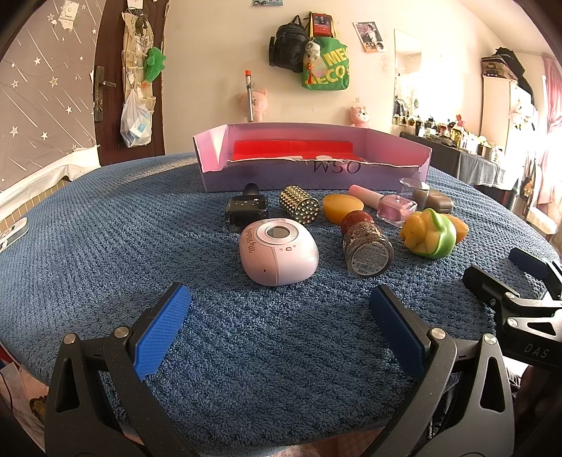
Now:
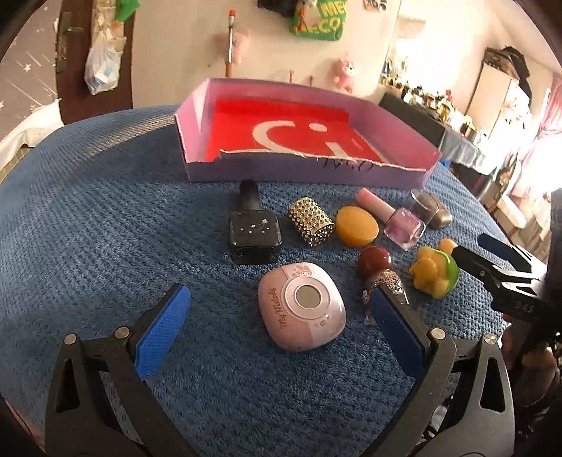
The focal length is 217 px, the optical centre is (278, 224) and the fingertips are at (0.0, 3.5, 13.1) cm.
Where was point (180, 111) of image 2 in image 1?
[197, 136]
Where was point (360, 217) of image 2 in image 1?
[344, 199]
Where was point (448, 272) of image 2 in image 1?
[437, 223]
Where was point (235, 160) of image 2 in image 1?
[239, 167]
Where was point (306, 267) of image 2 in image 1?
[283, 219]
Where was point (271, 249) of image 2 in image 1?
[258, 214]
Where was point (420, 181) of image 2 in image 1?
[417, 178]
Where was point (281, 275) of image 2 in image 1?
[259, 223]
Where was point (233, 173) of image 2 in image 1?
[240, 180]
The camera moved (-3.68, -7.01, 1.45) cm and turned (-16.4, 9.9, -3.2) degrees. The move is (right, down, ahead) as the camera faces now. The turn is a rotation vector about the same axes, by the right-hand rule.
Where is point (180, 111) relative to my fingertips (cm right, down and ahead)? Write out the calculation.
Same point in image 1: (197, 136)
Lens distortion: large, but it has little effect on this depth
Corrected for the turn = (197, 136) rotated by (16.4, -9.9, 3.2) degrees = (137, 30)
Shift in y = 30 − 111 = -81 px
Pixels from centre = 30 − 224 = -194 px
Depth = (focal length × move down − pixels from centre × move ahead) / shift = (217 × (-7.01) − (-194) × 1.45) / (-81) = (-1521.17 − (-281.3)) / (-81) = -1239.87 / (-81) = 15.3 cm
Right of the camera ≈ -8.4 cm
Down from the camera ≈ -9.6 cm
Offset = (right, down, depth) − fingertips = (-8.4, -9.6, 15.3) − (0.0, 3.5, 13.1) = (-8.4, -13.1, 2.2) cm
Between the fingers? no
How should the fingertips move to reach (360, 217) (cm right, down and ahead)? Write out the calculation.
Same point in image 1: (344, 199)
Lens distortion: small
Corrected for the turn = (344, 199) rotated by (16.4, -9.9, 3.2) degrees = (311, 137)
Shift in y = 137 − 217 = -80 px
Pixels from centre = 137 − 224 = -87 px
Depth = (focal length × move down − pixels from centre × move ahead) / shift = (217 × (-7.01) − (-87) × 1.45) / (-80) = (-1521.17 − (-126.15)) / (-80) = -1395.02 / (-80) = 17.4 cm
Right of the camera ≈ 6.8 cm
Down from the camera ≈ -0.6 cm
Offset = (right, down, depth) − fingertips = (6.8, -0.6, 17.4) − (0.0, 3.5, 13.1) = (6.8, -4.1, 4.3) cm
Between the fingers? no
